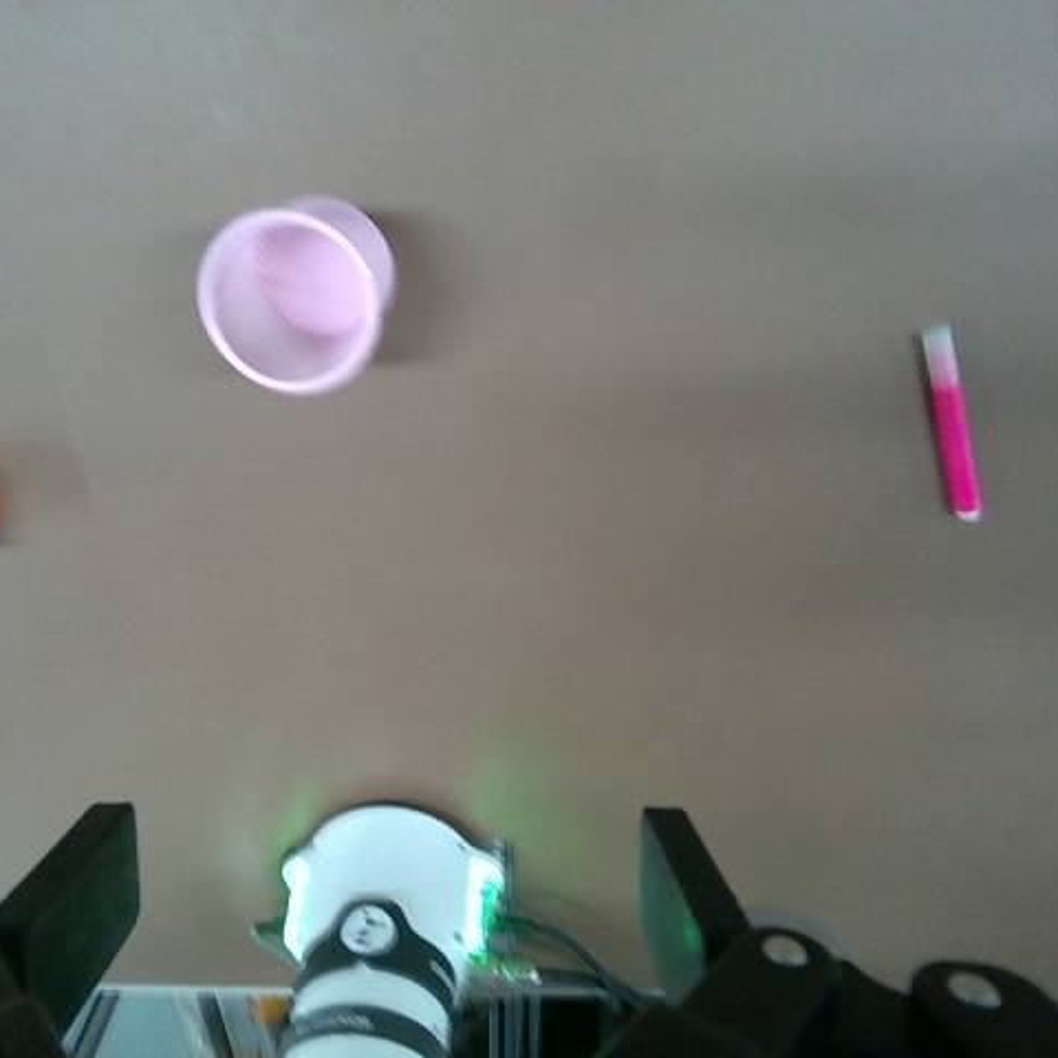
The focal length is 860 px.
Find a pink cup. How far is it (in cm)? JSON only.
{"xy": [296, 276], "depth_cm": 50.7}
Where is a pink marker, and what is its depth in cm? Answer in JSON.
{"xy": [948, 397], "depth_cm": 51.6}
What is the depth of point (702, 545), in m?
0.581
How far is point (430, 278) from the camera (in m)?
0.510
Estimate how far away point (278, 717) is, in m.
0.670
